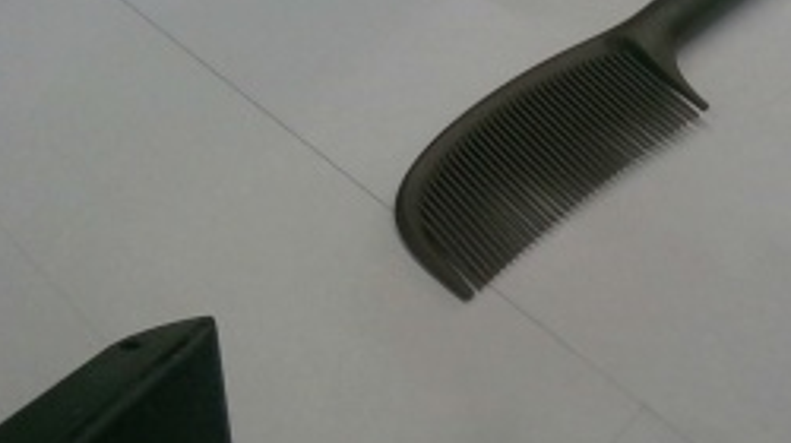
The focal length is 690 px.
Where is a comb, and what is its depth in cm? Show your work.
Position in the image: (602, 102)
Edge pixels: (583, 45), (661, 145)
Size in the image = √((661 - 583)² + (145 - 45)²) = 127 px
Actual size ≈ 4.5 cm
Depth = focal length × actual size / size in the image = 690 × 4.5 / 127 = 24.4 cm
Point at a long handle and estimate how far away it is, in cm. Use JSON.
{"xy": [672, 17], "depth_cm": 23.8}
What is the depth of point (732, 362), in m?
0.198
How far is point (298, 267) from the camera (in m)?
0.221
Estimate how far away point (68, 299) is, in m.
0.221
